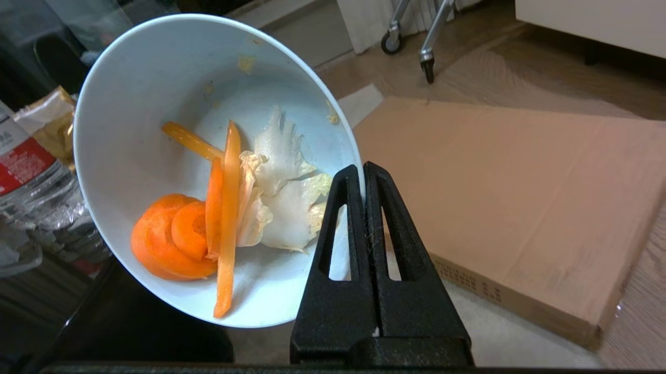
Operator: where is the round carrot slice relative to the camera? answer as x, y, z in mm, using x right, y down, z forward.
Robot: -69, 17, 159
